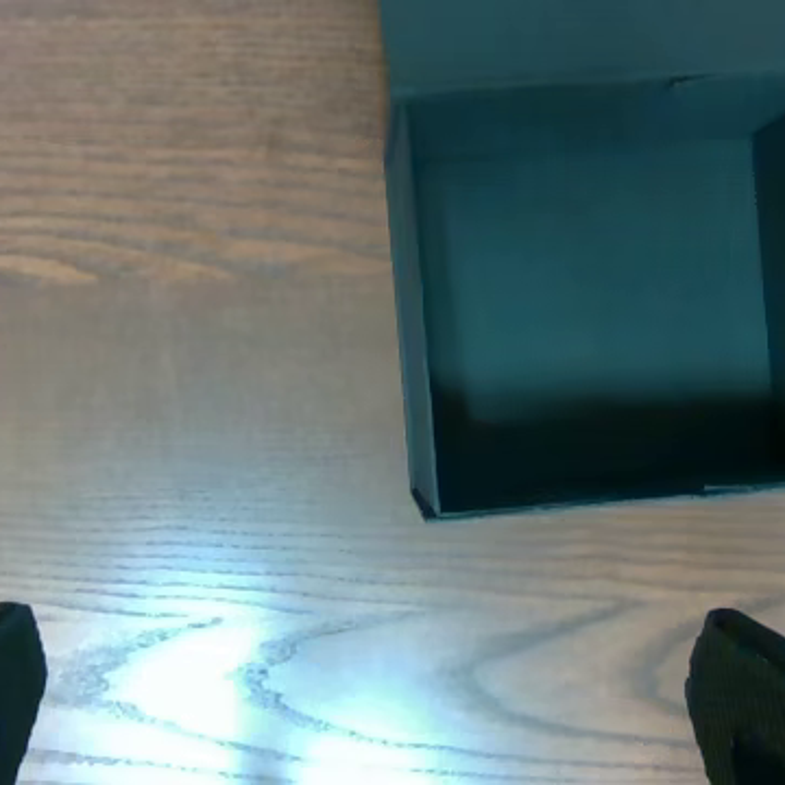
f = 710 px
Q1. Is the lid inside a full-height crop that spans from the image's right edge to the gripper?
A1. yes

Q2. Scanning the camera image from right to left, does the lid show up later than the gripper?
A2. no

